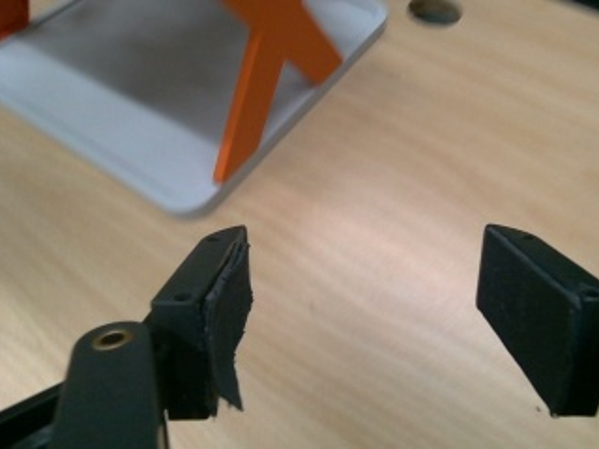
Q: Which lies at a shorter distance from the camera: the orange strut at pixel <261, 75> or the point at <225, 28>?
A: The orange strut at pixel <261, 75> is closer to the camera.
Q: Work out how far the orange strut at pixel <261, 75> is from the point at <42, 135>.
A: Looks like 17.4 cm.
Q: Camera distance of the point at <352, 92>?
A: Its depth is about 31.3 cm.
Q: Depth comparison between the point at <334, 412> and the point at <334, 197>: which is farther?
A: The point at <334, 197>, it's more distant.
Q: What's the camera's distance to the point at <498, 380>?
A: 20.6 cm, roughly.
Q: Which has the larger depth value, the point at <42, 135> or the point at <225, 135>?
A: The point at <42, 135> is farther.
